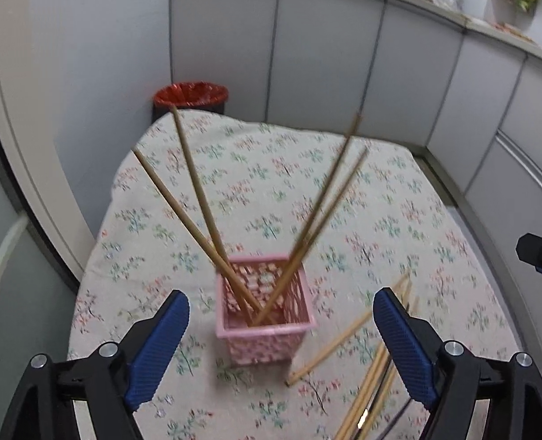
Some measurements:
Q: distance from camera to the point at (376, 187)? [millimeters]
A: 489 millimeters.
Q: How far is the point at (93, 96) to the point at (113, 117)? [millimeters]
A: 109 millimeters.
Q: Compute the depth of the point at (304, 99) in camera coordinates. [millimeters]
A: 1033 millimeters.
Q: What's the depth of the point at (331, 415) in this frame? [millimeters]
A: 220 millimeters.
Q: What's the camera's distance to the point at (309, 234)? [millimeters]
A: 225 millimeters.
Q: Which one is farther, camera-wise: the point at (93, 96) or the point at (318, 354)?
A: The point at (93, 96).
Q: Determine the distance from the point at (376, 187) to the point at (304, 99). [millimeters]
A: 698 millimeters.
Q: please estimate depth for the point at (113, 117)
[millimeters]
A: 574 millimeters.
